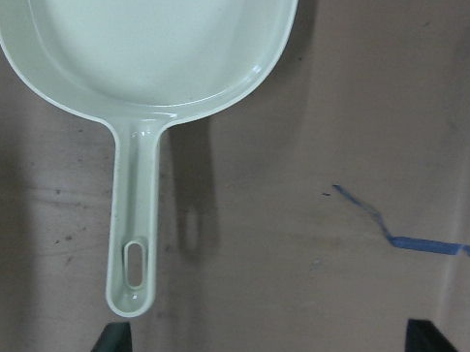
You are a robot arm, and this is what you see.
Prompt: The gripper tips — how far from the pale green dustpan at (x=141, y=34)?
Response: Roughly 0.279 m

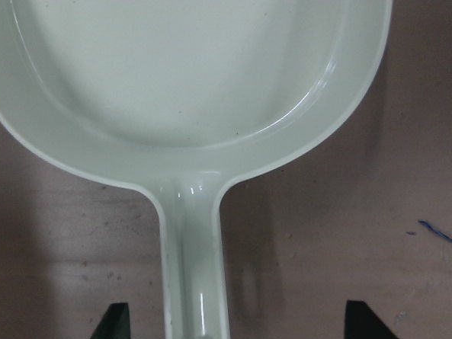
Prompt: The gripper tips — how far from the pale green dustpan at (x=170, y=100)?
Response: Roughly 0.135 m

